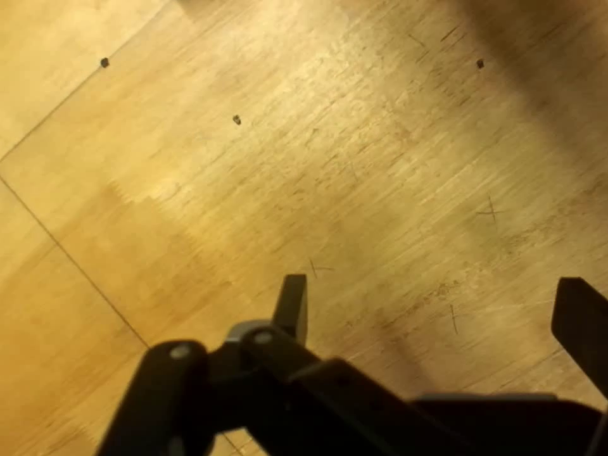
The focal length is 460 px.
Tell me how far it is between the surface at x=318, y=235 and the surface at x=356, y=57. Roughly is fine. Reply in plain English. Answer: Close to 4 inches.
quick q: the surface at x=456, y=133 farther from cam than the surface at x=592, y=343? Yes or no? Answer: Yes
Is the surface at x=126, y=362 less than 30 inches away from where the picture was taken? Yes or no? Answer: Yes
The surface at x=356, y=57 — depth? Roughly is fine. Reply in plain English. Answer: The surface at x=356, y=57 sits about 10 inches away.
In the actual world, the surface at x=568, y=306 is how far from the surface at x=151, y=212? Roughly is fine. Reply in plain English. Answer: Best guess: 9 inches.
